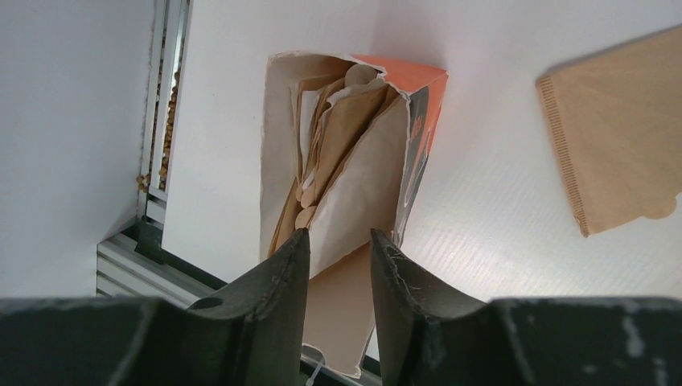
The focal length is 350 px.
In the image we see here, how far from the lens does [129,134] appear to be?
36.1cm

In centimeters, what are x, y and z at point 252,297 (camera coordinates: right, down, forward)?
(-2.0, 2.3, 7.6)

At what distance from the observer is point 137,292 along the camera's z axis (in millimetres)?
402

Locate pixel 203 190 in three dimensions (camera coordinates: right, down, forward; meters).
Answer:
(-0.130, -0.003, 0.321)

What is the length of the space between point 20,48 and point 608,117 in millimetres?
389

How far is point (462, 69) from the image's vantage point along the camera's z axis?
0.733 feet

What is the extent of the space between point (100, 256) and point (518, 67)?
1.502ft

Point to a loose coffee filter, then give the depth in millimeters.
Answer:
(619,137), 211 millimeters

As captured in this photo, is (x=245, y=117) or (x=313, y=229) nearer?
(x=313, y=229)

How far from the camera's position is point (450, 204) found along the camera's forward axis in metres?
0.259

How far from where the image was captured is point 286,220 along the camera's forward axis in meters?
0.166

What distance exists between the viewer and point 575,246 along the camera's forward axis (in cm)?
24.4

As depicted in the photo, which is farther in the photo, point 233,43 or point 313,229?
point 233,43

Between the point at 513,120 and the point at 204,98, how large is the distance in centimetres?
23.6

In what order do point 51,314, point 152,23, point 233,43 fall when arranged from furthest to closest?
point 152,23, point 233,43, point 51,314

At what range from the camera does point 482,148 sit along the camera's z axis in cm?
23.7

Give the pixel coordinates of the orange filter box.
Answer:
(422, 96)

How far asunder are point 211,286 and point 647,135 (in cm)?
39.0

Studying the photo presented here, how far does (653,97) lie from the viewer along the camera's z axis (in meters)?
0.199
